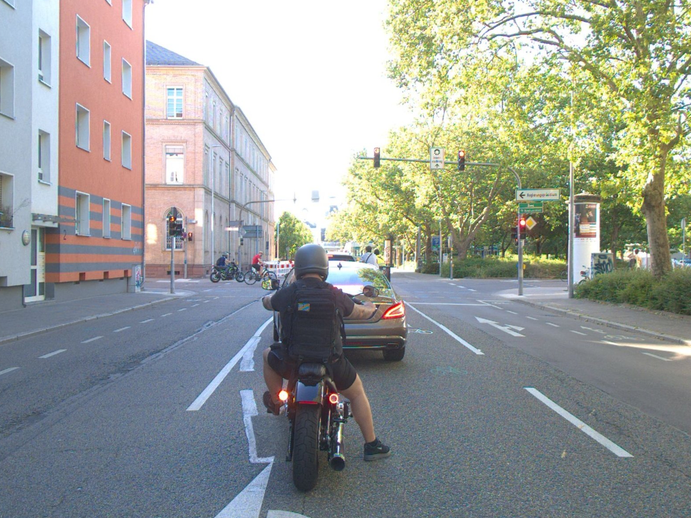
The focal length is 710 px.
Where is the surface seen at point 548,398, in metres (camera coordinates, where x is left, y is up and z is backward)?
(-2.26, -1.48, -7.96)

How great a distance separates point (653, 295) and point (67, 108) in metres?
18.4

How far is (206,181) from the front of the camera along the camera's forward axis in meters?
50.6

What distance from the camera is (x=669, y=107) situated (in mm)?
20168

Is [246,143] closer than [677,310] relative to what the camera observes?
No

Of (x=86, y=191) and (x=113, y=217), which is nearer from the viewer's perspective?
(x=86, y=191)

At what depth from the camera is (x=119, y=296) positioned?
25713 millimetres

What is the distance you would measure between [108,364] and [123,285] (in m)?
19.2

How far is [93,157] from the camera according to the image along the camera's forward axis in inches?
976

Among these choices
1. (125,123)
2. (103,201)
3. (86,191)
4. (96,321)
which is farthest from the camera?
(125,123)

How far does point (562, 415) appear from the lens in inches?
275

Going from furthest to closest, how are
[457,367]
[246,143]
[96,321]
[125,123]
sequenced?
[246,143]
[125,123]
[96,321]
[457,367]

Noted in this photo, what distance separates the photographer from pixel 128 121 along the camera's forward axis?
1139 inches

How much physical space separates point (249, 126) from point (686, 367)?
199ft

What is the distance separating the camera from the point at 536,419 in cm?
699

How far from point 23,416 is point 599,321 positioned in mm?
15239

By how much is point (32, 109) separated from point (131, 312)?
19.8 feet

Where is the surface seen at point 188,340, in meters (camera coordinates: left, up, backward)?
(2.96, -1.48, -13.51)

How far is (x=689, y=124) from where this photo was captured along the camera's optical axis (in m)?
21.1

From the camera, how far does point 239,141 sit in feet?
211

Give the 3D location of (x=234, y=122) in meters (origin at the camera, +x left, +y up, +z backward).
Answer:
(9.42, 11.06, -60.77)

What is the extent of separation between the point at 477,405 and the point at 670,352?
21.3ft

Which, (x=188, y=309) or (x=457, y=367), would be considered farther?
(x=188, y=309)
